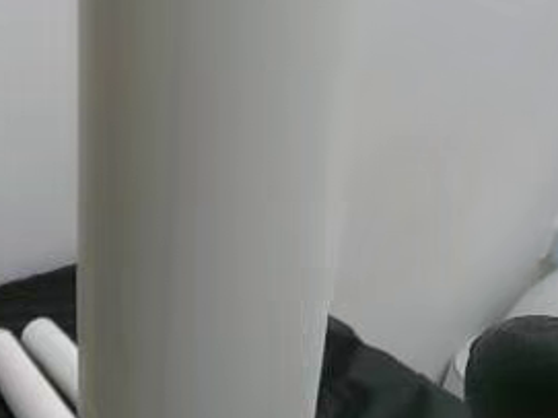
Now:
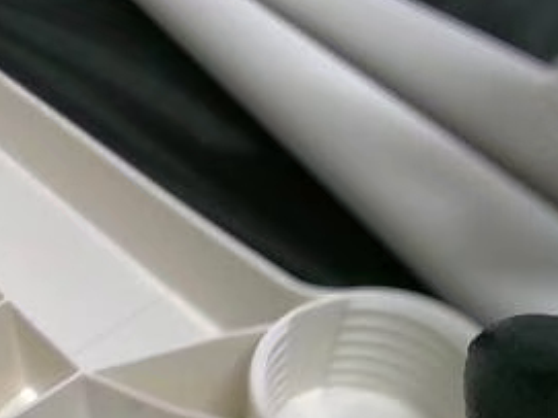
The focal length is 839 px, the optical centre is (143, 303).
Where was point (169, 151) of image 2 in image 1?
out of view
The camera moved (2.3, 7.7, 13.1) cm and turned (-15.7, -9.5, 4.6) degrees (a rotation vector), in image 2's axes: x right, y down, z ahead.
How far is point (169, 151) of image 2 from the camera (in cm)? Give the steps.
Match in image 1: out of view, so can't triangulate
Depth by eye ≈ 29.9 cm
